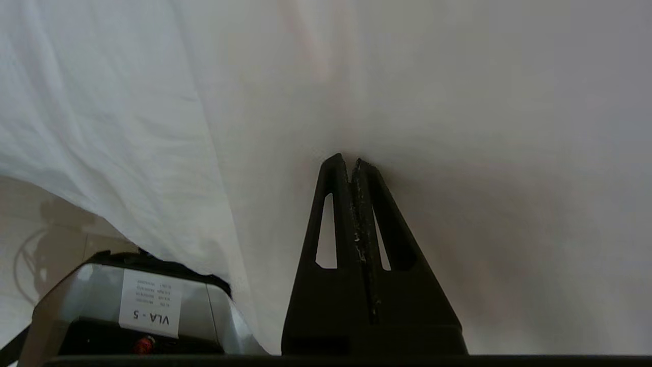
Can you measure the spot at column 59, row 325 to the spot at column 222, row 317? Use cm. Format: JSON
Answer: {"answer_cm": 28.7}
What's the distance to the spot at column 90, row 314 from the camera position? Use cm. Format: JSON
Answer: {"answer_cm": 56.5}
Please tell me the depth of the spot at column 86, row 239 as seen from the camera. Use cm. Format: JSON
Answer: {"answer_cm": 85.5}
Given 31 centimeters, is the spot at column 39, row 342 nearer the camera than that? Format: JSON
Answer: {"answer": false}
